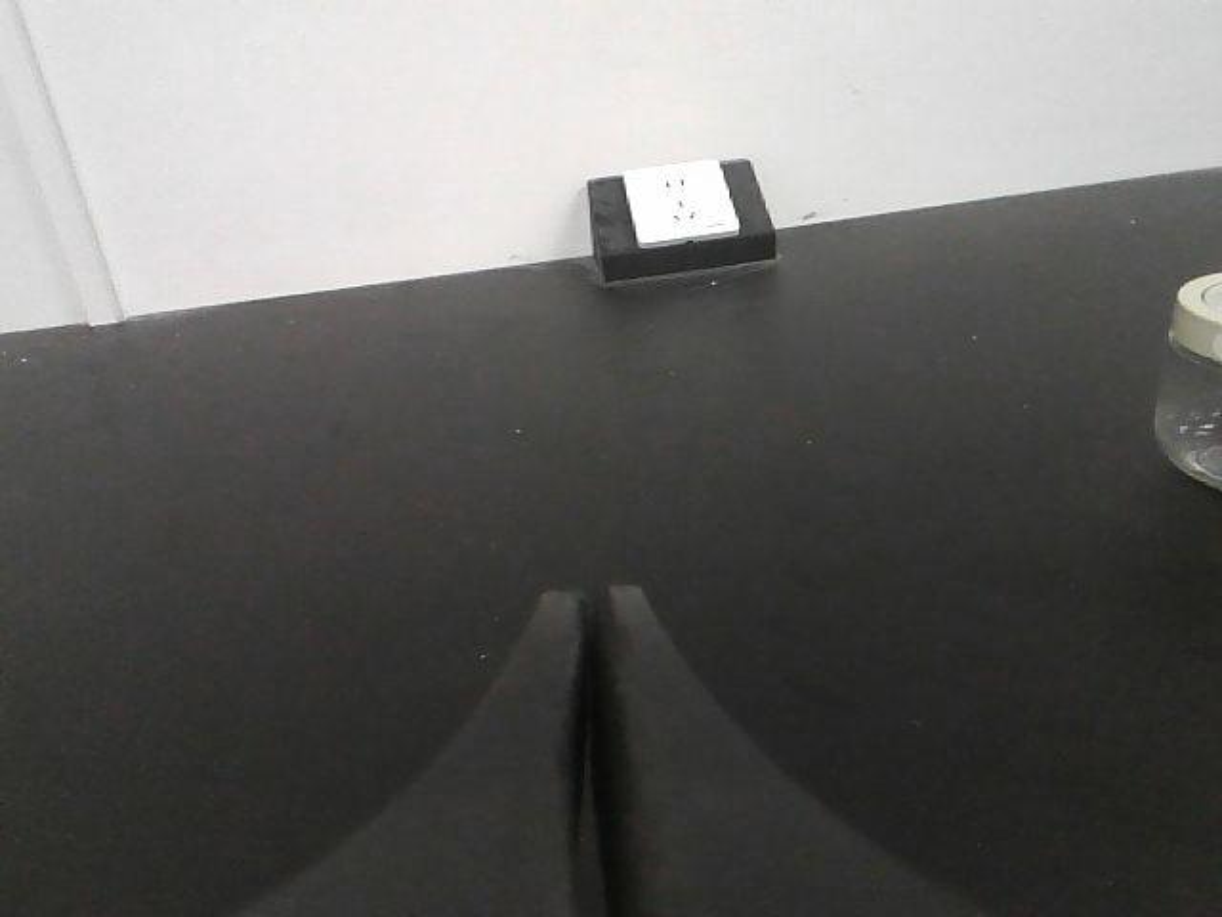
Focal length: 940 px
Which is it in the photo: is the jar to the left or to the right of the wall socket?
Right.
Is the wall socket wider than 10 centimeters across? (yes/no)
No.
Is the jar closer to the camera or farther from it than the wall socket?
Closer.
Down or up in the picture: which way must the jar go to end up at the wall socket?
Up.
